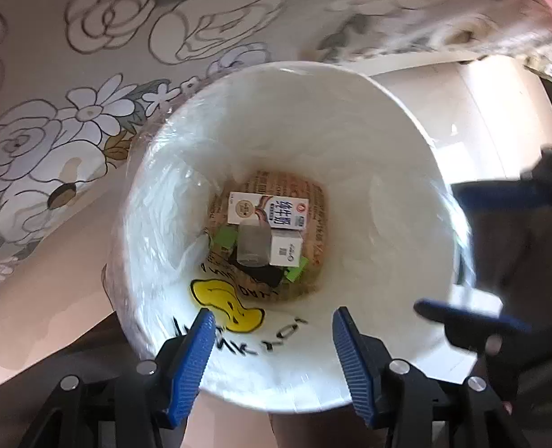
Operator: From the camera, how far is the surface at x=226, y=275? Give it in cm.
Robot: Approximately 35.9cm.
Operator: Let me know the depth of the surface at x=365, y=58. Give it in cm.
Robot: Approximately 19.4cm.
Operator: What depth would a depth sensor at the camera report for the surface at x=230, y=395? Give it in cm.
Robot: Approximately 15.8cm.
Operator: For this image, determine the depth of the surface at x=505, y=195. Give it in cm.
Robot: Approximately 11.1cm.
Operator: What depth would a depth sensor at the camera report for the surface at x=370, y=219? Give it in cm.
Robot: Approximately 28.5cm.
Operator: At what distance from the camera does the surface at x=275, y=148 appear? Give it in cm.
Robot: Approximately 32.5cm.
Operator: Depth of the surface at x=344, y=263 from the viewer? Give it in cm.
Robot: Approximately 36.0cm.
